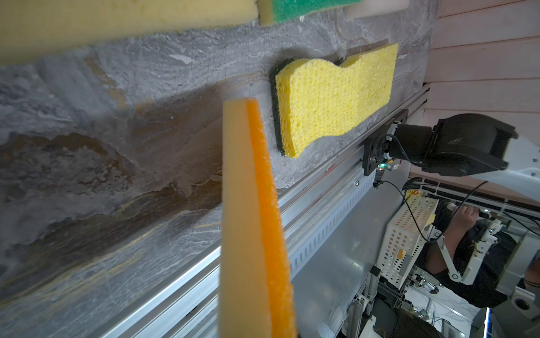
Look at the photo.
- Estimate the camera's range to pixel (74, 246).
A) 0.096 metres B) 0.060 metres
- A)
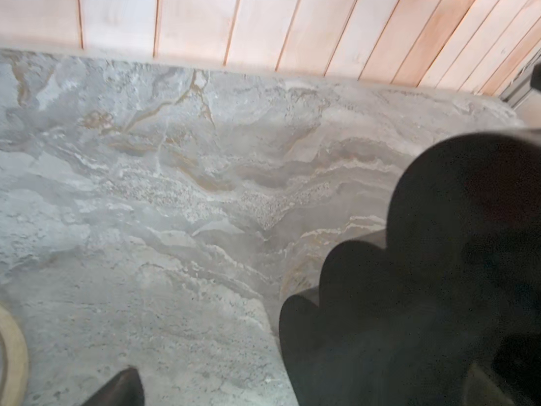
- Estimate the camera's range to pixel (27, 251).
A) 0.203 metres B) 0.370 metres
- A)
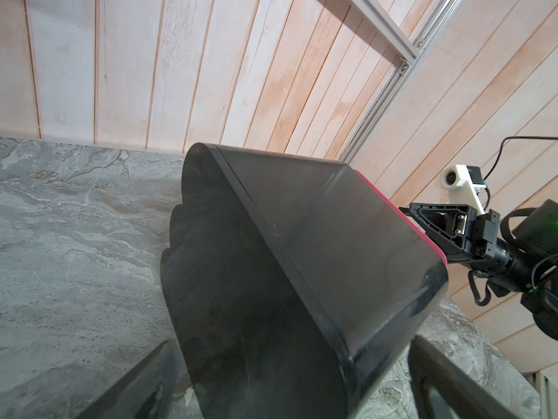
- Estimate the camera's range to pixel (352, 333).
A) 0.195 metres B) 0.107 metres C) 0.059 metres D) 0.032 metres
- B)
